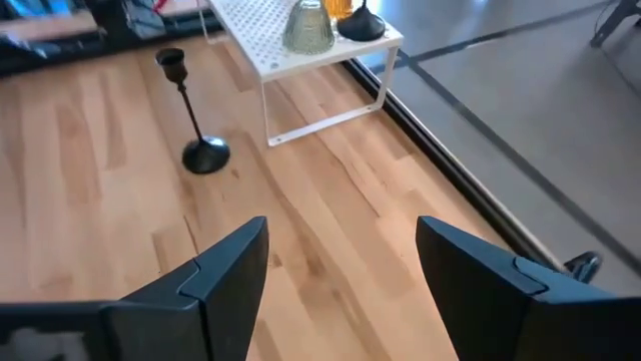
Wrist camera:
The side offset from the fingertips to the white perforated box at (252,19) works out to 105 mm left.
To center on the black holder at (205,151), the arm must translate left.
Moving straight along its axis, the tool tip reaches the level of the white perforated box at (252,19) after 415 mm.
In the pointing direction, the distance still to close between the jaws and the black holder at (205,151) is 354 mm.
